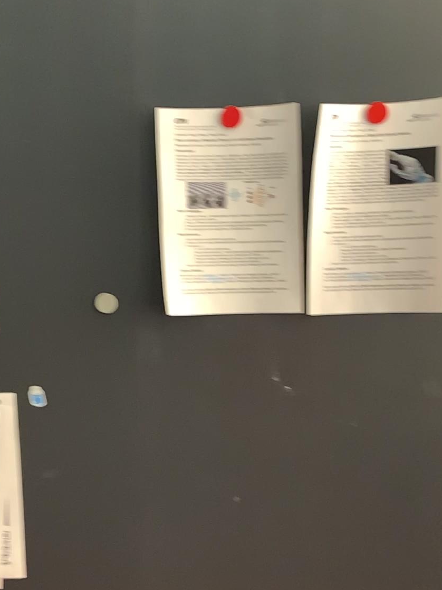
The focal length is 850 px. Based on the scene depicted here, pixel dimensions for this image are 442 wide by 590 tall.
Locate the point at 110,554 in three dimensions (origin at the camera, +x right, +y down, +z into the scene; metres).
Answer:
(-0.17, 0.41, 1.31)

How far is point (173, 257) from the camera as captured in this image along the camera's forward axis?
126 centimetres

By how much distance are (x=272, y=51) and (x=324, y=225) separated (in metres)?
0.26

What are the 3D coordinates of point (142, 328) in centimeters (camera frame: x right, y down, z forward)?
(-12, 5, 128)

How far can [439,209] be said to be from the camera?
1.20 metres

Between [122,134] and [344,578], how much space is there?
29.6 inches

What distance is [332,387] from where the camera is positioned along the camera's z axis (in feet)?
4.15

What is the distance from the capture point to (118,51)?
125 centimetres

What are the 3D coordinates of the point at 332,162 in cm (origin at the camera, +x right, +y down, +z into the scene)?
(16, -19, 123)

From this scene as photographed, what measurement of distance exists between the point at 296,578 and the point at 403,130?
0.69m

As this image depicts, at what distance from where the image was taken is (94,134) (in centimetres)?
126

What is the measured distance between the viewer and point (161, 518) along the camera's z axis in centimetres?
130

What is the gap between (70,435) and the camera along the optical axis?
1.30 m

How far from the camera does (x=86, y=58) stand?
1258 millimetres

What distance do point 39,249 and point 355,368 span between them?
508 millimetres

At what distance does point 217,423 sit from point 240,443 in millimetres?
47

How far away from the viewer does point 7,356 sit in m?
1.30
